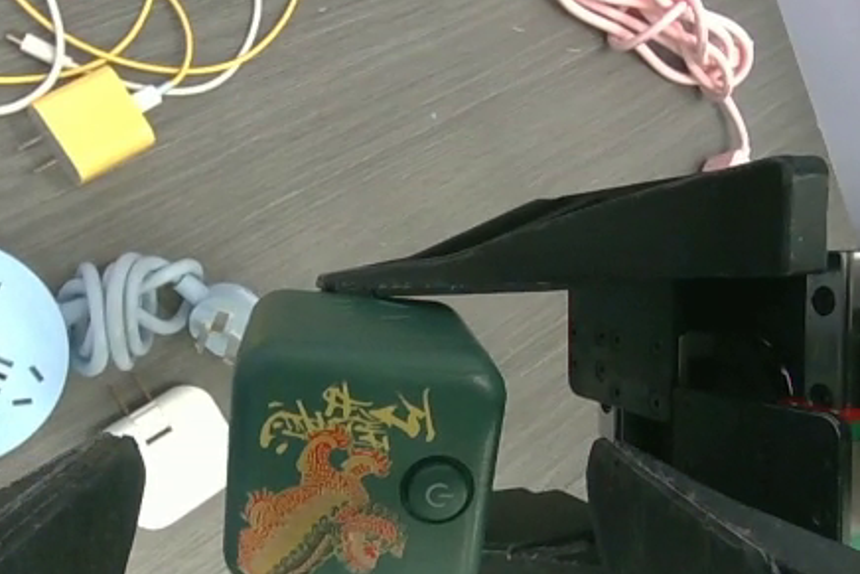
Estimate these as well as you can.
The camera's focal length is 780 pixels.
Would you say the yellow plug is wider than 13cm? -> No
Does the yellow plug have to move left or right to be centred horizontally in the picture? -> right
